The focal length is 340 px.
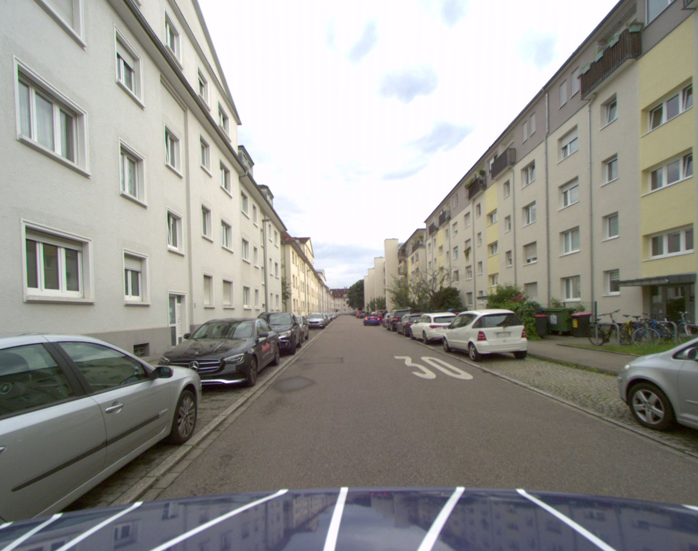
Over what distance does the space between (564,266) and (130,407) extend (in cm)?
2290

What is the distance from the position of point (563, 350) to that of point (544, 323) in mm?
3188

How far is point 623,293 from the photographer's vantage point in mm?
16107

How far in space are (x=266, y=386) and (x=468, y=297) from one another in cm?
3248

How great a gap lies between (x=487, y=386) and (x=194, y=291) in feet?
38.2

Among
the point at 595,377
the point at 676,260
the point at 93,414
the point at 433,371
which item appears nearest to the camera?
the point at 93,414

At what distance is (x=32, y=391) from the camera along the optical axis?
2187mm

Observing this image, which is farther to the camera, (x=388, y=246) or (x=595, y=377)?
(x=388, y=246)

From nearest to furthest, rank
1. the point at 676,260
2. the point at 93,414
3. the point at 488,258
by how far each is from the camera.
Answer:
the point at 93,414 < the point at 676,260 < the point at 488,258

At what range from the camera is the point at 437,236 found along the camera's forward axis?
1902 inches

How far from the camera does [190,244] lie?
552 inches

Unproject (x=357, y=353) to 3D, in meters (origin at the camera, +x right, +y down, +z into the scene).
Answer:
(0.32, 3.11, 13.26)

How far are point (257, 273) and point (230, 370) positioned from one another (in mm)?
19544

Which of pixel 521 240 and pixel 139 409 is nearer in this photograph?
pixel 139 409

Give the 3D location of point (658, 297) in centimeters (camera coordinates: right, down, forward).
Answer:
(1339, 102, 1503)

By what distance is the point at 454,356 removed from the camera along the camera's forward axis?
12.8 meters

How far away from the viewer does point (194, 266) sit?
1422 centimetres

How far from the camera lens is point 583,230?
19067 mm

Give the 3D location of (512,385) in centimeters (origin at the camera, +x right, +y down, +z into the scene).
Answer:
(375, 253, 768)

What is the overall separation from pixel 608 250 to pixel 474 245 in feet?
56.9

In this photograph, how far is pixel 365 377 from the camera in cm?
847

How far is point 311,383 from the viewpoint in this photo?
783cm
